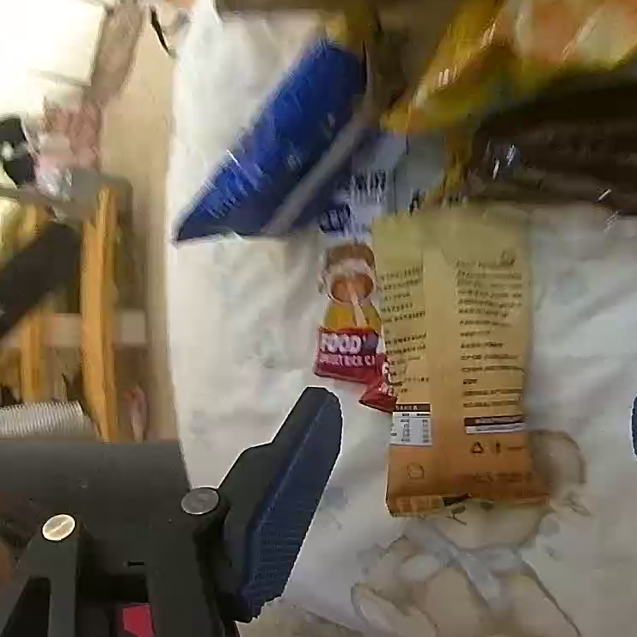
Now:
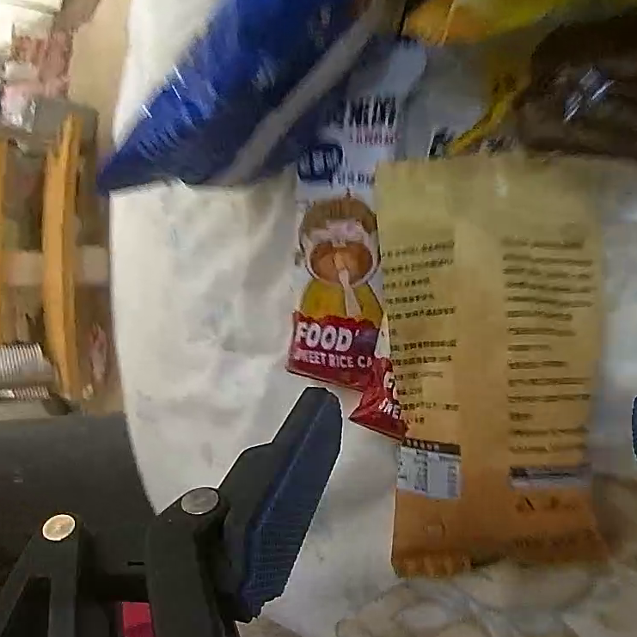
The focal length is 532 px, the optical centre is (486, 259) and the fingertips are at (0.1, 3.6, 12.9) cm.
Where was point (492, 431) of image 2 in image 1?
[452, 394]
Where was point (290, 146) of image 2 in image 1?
[313, 208]
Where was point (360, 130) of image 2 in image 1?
[362, 194]
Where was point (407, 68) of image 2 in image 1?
[393, 148]
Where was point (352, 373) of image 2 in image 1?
[362, 369]
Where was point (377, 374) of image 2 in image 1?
[378, 366]
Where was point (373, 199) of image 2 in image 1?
[372, 242]
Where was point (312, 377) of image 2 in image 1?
[332, 377]
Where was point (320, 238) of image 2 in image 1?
[336, 272]
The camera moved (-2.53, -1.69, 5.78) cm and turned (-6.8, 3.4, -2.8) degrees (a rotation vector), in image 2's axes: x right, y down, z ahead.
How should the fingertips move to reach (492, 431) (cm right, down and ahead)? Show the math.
Match in image 1: (452, 394)
Lens distortion: small
With the camera's turn undone = (452, 394) rotated by (6.8, -3.4, 2.8) degrees = (416, 327)
Disparity in y = 327 - 431 = -104 px
Pixels from centre = 327 - 259 = 68 px
Depth = (focal length · move down - pixels from centre · move ahead) / disparity = (532 · (-1.69) - 68 · 5.78) / (-104) = (-899.08 - 393.04) / (-104) = -1292.12 / (-104) = 12.4 cm
Right of the camera ≈ 0.1 cm
Down from the camera ≈ 4.2 cm
From the fingertips = (right, down, depth) - fingertips = (0.1, 4.2, 12.4) - (0.1, 3.6, 12.9) = (0.0, 0.6, -0.5) cm
Would the fingertips close on that exact spot? yes
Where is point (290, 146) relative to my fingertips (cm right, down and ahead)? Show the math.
Match in image 1: (313, 208)
Lens distortion: too large to triangulate
Depth by eye ≈ 14.7 cm
Right of the camera ≈ -5.8 cm
Down from the camera ≈ -3.3 cm
From the fingertips = (right, down, depth) - fingertips = (-5.8, -3.3, 14.7) - (0.1, 3.6, 12.9) = (-5.9, -6.9, 1.8) cm
Would the fingertips close on that exact spot? no
